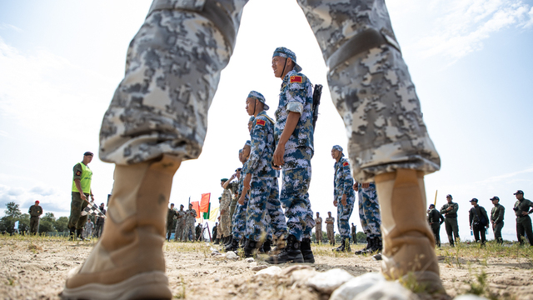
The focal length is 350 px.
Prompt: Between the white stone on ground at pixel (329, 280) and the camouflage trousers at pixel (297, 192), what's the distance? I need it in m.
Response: 1.73 meters

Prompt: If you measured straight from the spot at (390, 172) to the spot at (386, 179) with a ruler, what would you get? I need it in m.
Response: 0.03 meters

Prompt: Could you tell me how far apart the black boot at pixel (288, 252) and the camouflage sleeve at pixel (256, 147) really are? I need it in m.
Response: 1.32 meters

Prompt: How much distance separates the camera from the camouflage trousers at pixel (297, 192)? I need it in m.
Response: 2.91 meters

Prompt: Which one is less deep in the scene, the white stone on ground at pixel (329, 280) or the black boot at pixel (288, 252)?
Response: the white stone on ground

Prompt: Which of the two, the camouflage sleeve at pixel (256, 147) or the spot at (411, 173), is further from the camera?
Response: the camouflage sleeve at pixel (256, 147)

